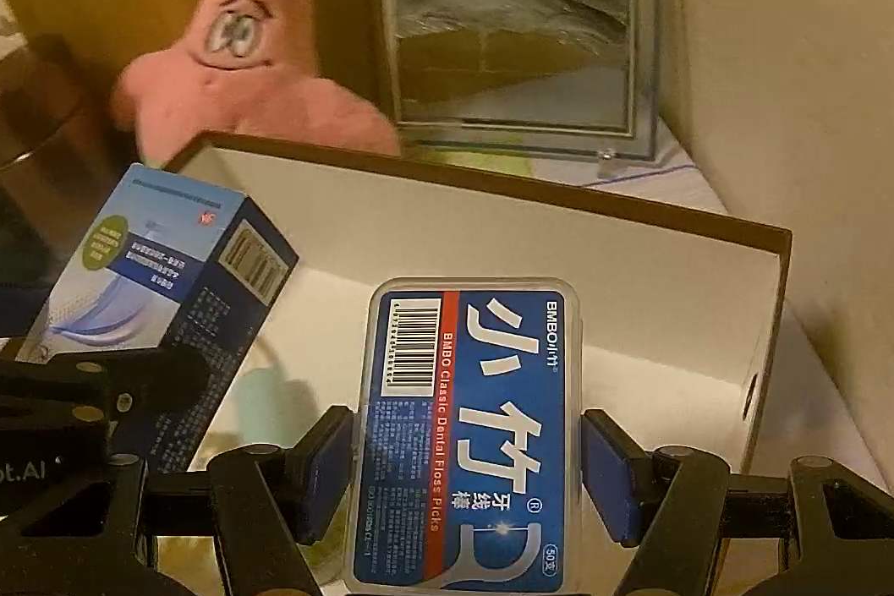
Looking at the picture, what's the actual width of the barcoded label at column 414, row 318? I need it in mm.
11
How far is the barcoded label at column 414, row 318 from where the picture was taken? I need it in mm.
142
